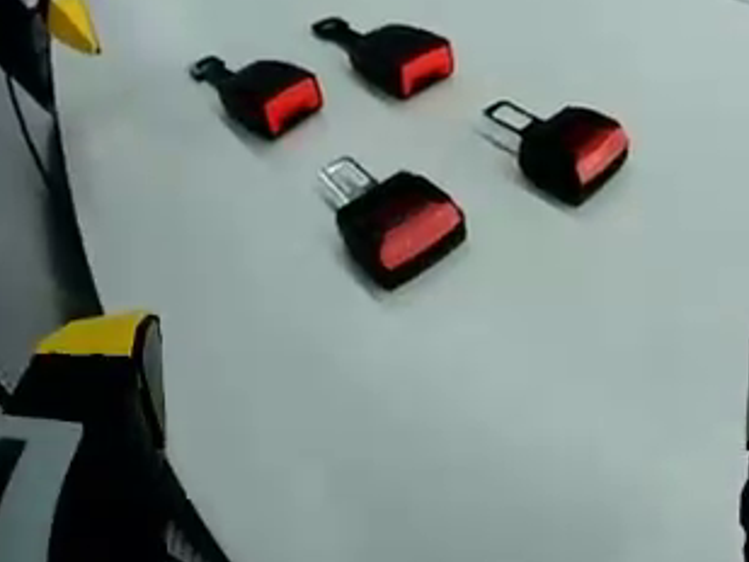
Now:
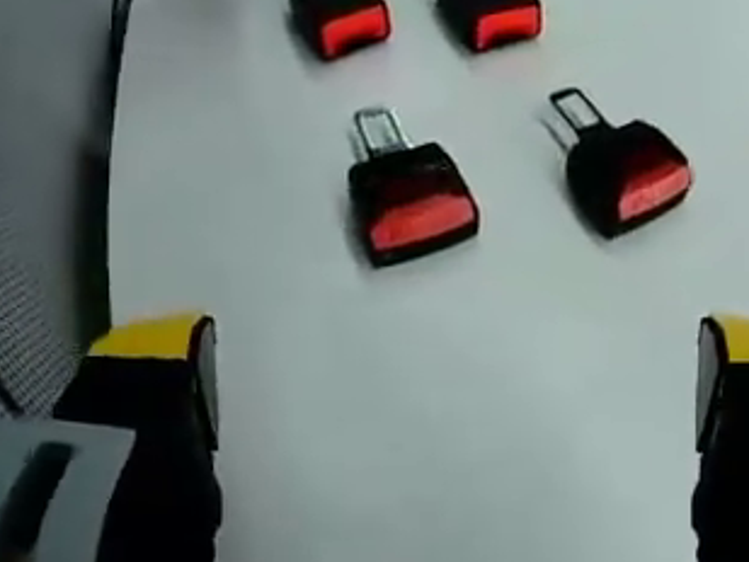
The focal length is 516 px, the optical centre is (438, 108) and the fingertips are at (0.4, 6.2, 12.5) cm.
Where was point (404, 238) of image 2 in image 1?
[409, 253]
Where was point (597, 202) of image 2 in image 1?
[556, 179]
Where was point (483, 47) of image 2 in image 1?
[409, 92]
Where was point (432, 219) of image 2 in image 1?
[428, 230]
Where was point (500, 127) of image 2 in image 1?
[449, 148]
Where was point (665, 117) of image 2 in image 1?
[584, 105]
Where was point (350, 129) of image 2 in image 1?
[318, 184]
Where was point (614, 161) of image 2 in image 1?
[559, 142]
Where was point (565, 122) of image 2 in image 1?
[505, 128]
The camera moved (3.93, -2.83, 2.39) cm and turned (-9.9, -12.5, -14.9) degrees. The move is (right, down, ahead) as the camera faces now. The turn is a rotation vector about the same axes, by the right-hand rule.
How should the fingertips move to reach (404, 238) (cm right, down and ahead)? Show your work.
In image 1: (409, 253)
Lens distortion: small
Corrected for the turn = (409, 253) rotated by (9.9, 12.5, 14.9) degrees = (496, 164)
Parallax in x = 496 - 404 = 92 px
Pixels from centre = 496 - 438 = 58 px
Depth = (focal length * move right - pixels from centre * move ahead) / parallax = (516 * 3.93 - 58 * 2.39) / 92 = (2027.88 - 138.62) / 92 = 1889.26 / 92 = 20.5 cm
Right of the camera = (x - centre x) * depth / focal length = (404 - 438) * 20.5 / 516 = -1.4 cm
Down from the camera = (y - centre y) * depth / focal length = (238 - 108) * 20.5 / 516 = 5.2 cm
From the fingertips = (right, down, depth) - fingertips = (-1.4, 5.2, 20.5) - (0.4, 6.2, 12.5) = (-1.8, -1.0, 8.0) cm
Between the fingers? no
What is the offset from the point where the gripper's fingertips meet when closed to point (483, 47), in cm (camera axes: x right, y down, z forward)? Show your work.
In image 1: (409, 92)
Lens distortion: small
Corrected for the turn = (409, 92) rotated by (9.9, 12.5, 14.9) degrees = (539, 9)
Parallax in x = 539 - 483 = 56 px
Pixels from centre = 539 - 438 = 101 px
Depth = (focal length * move right - pixels from centre * move ahead) / parallax = (516 * 3.93 - 101 * 2.39) / 56 = (2027.88 - 241.39) / 56 = 1786.49 / 56 = 31.9 cm
Right of the camera = (x - centre x) * depth / focal length = (483 - 438) * 31.9 / 516 = 2.8 cm
Down from the camera = (y - centre y) * depth / focal length = (47 - 108) * 31.9 / 516 = -3.8 cm
From the fingertips = (right, down, depth) - fingertips = (2.8, -3.8, 31.9) - (0.4, 6.2, 12.5) = (2.4, -10.0, 19.4) cm
Between the fingers? no
